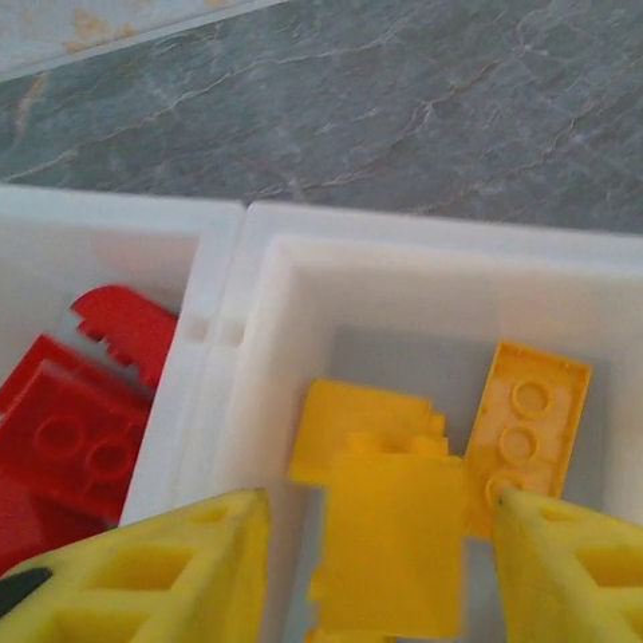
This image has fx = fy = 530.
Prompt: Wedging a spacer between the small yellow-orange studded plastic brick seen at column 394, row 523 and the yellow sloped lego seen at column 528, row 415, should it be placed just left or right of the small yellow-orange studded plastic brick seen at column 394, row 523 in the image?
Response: right

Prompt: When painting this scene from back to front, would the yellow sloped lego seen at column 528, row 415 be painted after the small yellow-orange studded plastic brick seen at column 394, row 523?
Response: no

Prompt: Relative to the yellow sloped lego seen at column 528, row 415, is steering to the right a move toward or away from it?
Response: toward

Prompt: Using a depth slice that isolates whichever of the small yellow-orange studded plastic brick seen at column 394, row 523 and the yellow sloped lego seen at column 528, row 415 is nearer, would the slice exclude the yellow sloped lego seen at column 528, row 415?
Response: yes

